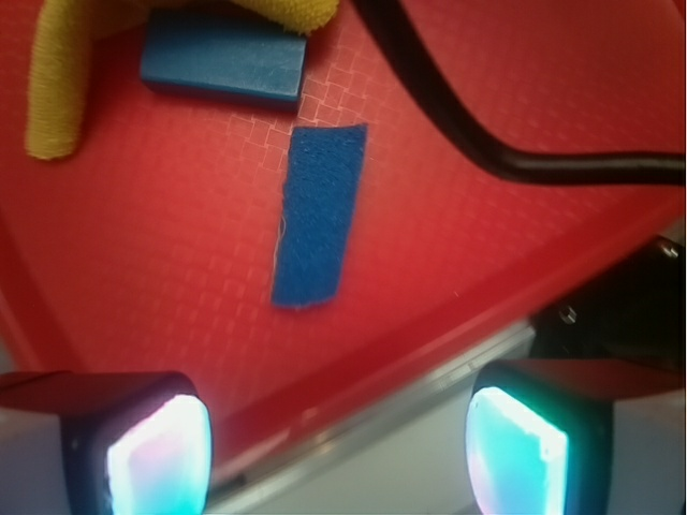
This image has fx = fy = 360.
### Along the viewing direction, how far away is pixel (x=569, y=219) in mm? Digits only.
173

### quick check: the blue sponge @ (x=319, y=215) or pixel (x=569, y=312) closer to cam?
blue sponge @ (x=319, y=215)

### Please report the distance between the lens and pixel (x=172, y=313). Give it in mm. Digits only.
160

